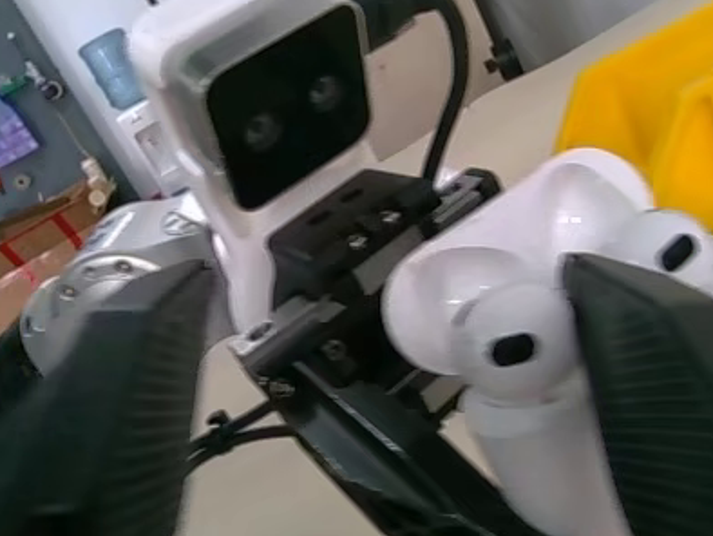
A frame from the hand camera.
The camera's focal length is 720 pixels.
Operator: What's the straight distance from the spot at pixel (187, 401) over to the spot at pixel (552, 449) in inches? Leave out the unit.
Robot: 2.0
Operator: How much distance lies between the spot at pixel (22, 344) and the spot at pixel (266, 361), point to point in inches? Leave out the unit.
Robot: 6.2
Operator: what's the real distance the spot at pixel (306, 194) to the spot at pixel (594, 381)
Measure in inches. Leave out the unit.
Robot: 3.7
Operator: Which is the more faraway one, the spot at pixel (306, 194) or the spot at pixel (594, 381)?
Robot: spot at pixel (306, 194)
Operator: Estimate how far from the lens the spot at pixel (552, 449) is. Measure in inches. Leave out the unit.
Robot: 3.9
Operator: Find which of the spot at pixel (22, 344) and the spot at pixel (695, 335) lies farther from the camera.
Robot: spot at pixel (22, 344)
